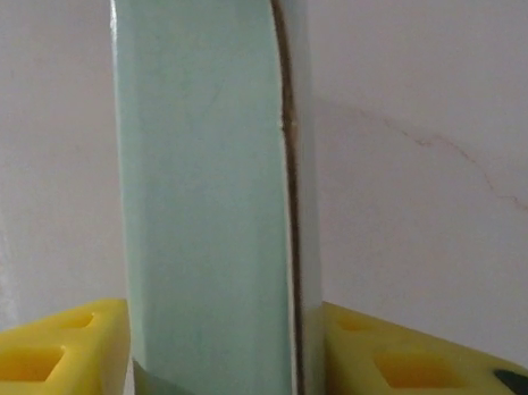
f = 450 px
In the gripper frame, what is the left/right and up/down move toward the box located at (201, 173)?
0.2 cm left; 4.0 cm up

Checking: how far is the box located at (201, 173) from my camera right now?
6.8 cm

